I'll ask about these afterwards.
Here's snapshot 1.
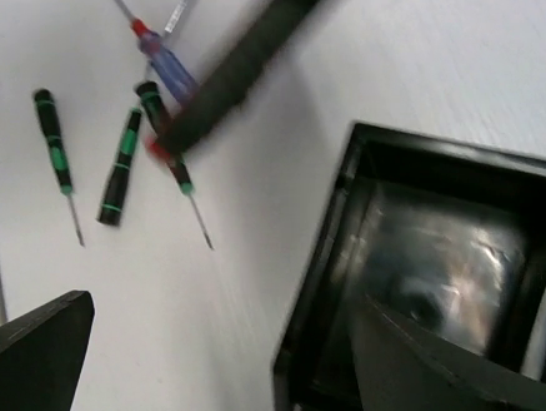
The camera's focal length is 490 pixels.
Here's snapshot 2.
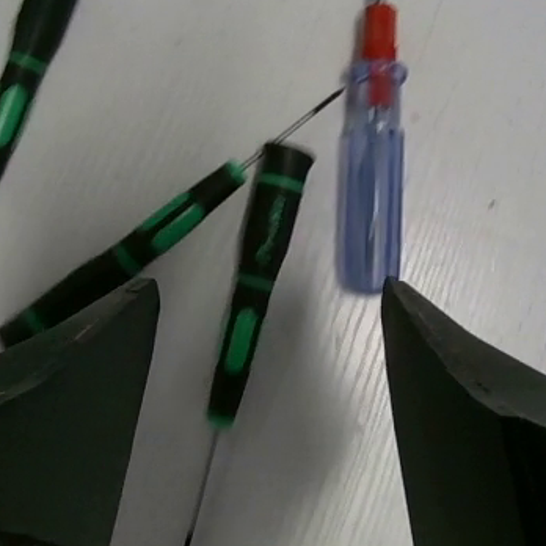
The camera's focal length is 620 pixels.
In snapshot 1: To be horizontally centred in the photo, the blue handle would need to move right.
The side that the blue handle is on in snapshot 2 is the right.
